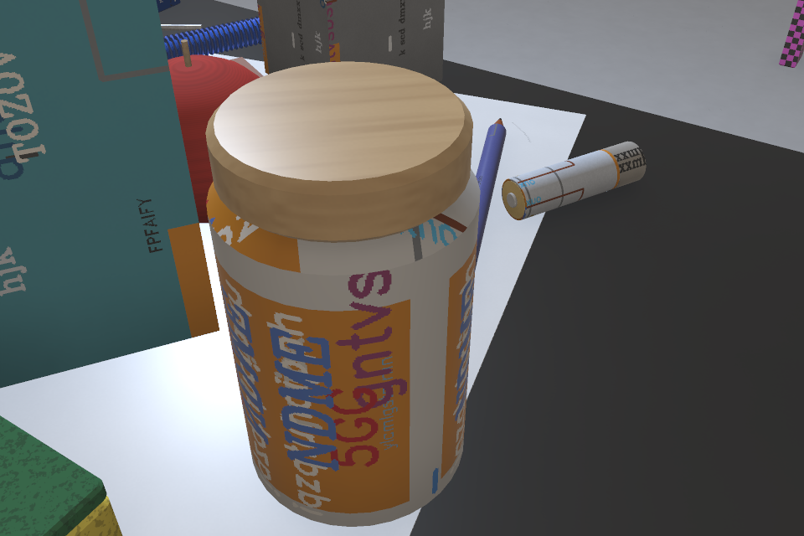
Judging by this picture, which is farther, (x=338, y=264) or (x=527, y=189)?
(x=527, y=189)

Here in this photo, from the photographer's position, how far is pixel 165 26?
510mm

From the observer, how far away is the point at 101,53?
221 mm

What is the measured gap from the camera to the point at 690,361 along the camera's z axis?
28.2 cm

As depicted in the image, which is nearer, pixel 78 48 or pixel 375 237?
pixel 375 237

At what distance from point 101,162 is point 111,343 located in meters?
0.070

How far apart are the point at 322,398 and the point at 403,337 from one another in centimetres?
2.6

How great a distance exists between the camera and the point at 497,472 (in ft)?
0.806

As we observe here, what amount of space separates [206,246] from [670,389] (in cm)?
18.7

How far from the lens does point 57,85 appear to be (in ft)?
0.726

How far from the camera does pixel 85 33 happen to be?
0.216 m

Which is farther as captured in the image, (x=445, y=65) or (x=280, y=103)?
(x=445, y=65)

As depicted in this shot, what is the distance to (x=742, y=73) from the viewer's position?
233.0 centimetres

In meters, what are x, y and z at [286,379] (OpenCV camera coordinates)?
(-0.027, 0.026, 0.192)

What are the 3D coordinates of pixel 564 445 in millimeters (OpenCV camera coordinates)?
(50, 55, 254)

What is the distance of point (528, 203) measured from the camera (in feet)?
1.102

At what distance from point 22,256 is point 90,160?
38 mm
